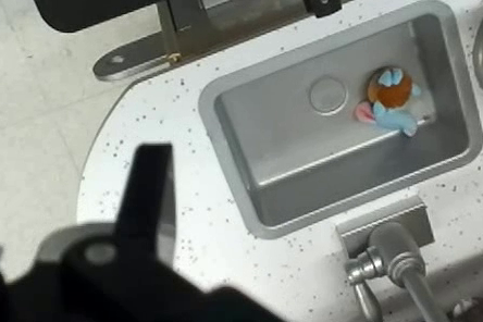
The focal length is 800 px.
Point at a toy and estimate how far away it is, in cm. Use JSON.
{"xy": [393, 88], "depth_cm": 82.8}
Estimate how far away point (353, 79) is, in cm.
82.6
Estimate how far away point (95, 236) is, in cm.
11.6
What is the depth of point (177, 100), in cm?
75.2
